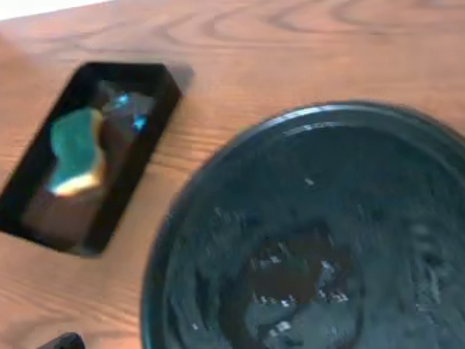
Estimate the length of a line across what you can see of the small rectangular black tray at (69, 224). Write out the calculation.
Physical size ≈ 26.3 cm
Opposite edges: (40, 243), (130, 64)
Apparent size = √((130 − 40)² + (243 − 64)²) = 200 px
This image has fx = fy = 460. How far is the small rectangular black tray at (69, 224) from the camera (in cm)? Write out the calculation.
Depth = focal length × physical size ÷ apparent size = 460 × 26.3 ÷ 200 = 60.5 cm
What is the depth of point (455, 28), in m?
0.498
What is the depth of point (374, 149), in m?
0.462
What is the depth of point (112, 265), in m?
0.524
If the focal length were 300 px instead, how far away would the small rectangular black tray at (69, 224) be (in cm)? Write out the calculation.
Depth = focal length × physical size ÷ apparent size = 300 × 26.3 ÷ 200 = 39.5 cm
